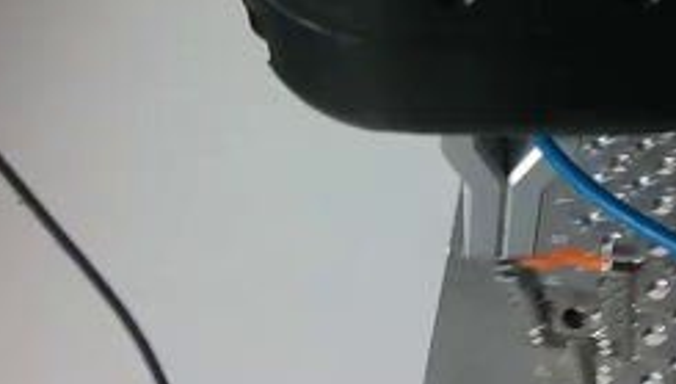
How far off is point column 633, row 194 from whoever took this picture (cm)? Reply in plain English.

I'd say 36 cm.

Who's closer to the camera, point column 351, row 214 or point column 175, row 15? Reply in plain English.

Point column 351, row 214 is closer.

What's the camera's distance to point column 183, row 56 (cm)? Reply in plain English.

About 52 cm.

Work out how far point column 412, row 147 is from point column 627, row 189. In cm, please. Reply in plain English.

roughly 12 cm

